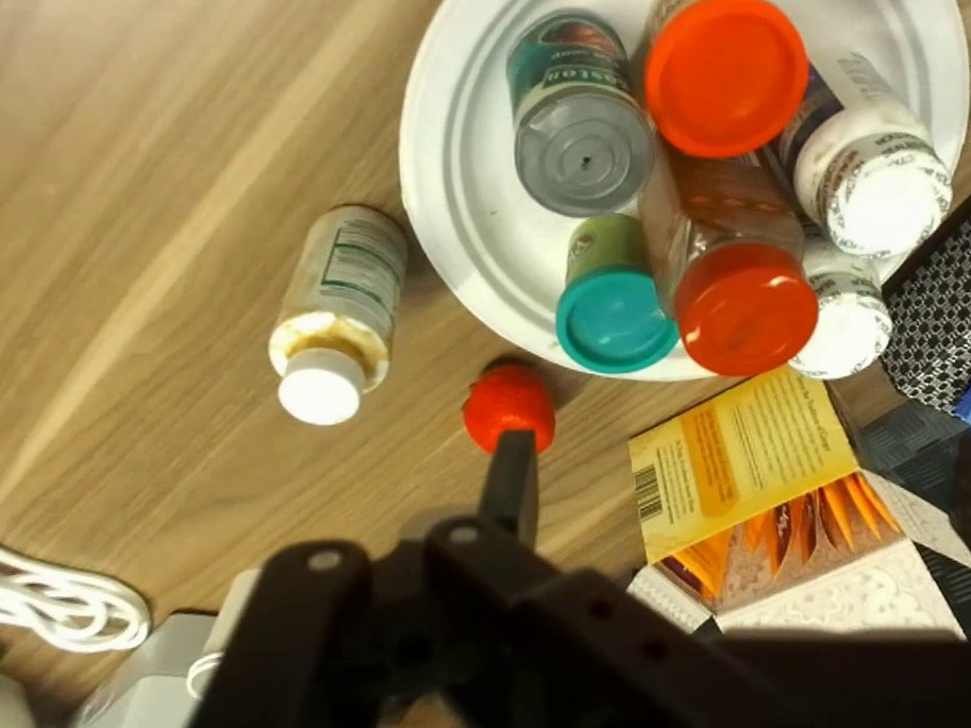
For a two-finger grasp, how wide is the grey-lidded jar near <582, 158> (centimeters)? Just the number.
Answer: 3.9
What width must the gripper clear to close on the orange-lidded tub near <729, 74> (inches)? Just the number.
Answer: 2.0
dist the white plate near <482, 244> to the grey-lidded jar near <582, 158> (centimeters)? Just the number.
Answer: 9.5
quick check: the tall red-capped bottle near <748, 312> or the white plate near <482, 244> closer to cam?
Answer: tall red-capped bottle
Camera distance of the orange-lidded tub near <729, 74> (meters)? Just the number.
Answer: 0.244
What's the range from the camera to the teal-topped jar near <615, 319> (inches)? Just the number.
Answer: 12.3
